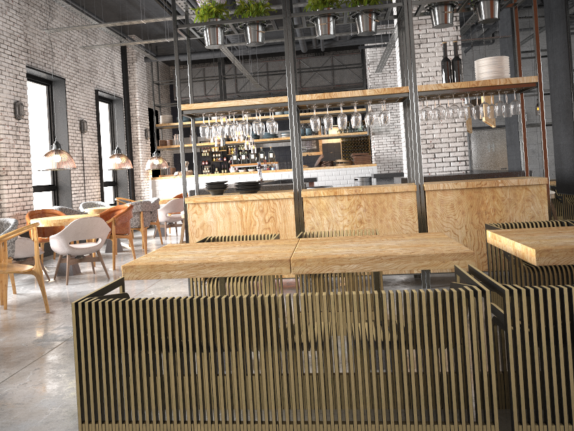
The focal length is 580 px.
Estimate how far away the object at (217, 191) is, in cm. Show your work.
Edges: (207, 191), (225, 190)
Actual size ≈ 19.3 cm
Apparent size = √((225 − 207)² + (191 − 190)²) = 18 px
Distance = focal length × actual size ÷ apparent size = 580 × 19.3 ÷ 18 = 621.9 cm
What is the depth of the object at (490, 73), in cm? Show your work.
Edges: (474, 73), (510, 72)
Actual size ≈ 36.7 cm
Apparent size = √((510 − 474)² + (73 − 72)²) = 36 px
Distance = focal length × actual size ÷ apparent size = 580 × 36.7 ÷ 36 = 591.3 cm
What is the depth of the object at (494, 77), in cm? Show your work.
Edges: (475, 77), (510, 76)
Actual size ≈ 36.3 cm
Apparent size = √((510 − 475)² + (77 − 76)²) = 35 px
Distance = focal length × actual size ÷ apparent size = 580 × 36.3 ÷ 35 = 601.5 cm
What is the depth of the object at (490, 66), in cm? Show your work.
Edges: (474, 65), (509, 66)
Actual size ≈ 36.5 cm
Apparent size = √((509 − 474)² + (66 − 65)²) = 35 px
Distance = focal length × actual size ÷ apparent size = 580 × 36.5 ÷ 35 = 604.9 cm
